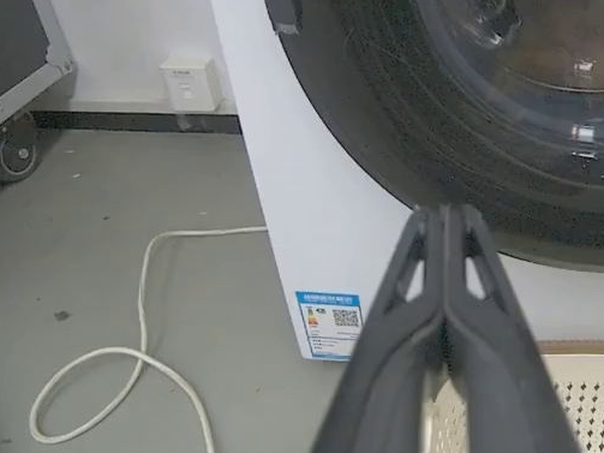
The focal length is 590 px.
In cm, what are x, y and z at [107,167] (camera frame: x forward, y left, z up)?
(122.9, 35.8, 11.4)

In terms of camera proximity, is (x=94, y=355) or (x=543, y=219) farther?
(x=94, y=355)

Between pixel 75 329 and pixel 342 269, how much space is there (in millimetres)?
453

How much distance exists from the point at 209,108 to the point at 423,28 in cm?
83.2

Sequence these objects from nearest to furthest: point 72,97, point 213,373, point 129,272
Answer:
point 213,373 < point 129,272 < point 72,97

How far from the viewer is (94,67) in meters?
1.26

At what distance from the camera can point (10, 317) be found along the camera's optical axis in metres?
0.94

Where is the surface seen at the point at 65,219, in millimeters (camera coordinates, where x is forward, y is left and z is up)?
(1114, 387, 14)

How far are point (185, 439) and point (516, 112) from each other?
50.6cm

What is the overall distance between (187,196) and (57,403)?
1.341 feet

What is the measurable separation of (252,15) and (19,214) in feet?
2.76

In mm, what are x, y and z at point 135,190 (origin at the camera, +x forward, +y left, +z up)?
(1140, 285, 65)

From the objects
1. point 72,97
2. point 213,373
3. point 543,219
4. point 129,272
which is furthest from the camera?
point 72,97

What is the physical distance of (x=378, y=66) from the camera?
1.389 ft

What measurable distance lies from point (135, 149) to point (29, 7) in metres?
0.30

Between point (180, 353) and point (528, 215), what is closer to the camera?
point (528, 215)

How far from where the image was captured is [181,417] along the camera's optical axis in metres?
0.73

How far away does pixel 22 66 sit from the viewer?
1149 mm

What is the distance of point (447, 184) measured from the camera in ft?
1.49

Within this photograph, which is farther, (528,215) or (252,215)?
(252,215)

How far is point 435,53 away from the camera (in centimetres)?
43.4

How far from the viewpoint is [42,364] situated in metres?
0.85

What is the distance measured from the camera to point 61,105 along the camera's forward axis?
52.99 inches
